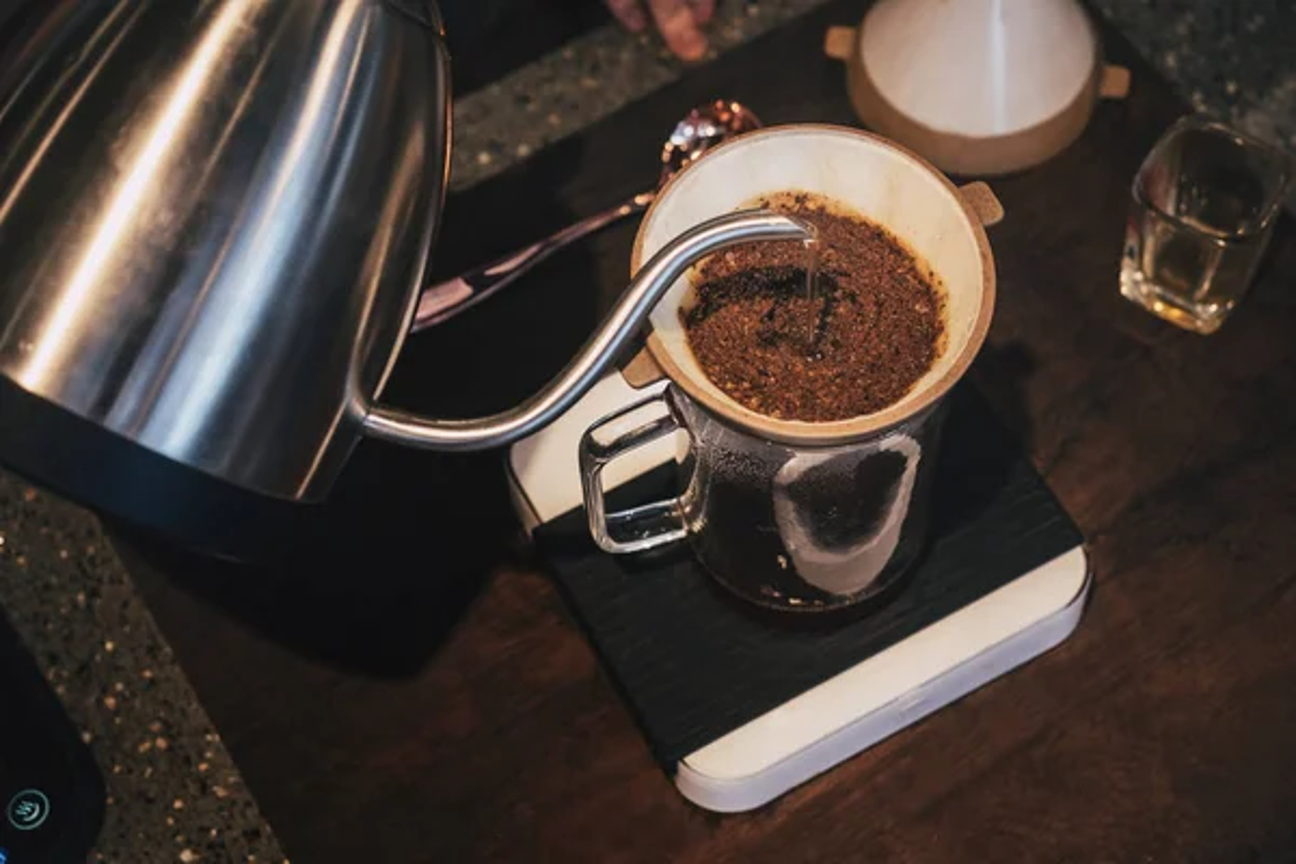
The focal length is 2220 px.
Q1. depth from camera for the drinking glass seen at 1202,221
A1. 76.5 centimeters

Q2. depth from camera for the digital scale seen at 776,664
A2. 68.1 centimeters

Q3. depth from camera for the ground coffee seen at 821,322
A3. 62.4 centimeters

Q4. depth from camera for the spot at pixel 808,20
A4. 81.7 centimeters

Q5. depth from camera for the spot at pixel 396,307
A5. 54.7 centimeters

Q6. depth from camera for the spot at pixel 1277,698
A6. 68.9 centimeters

